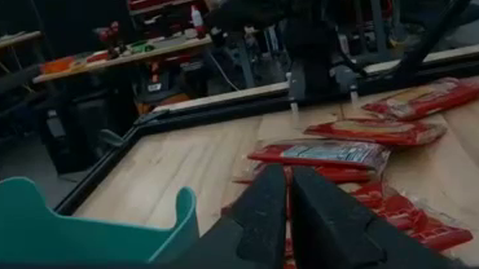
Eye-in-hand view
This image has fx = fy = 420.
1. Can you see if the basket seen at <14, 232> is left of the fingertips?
yes
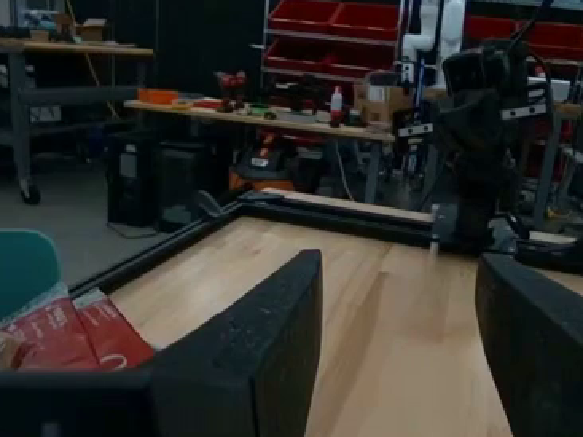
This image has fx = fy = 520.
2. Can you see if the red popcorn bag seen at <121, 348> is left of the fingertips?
yes
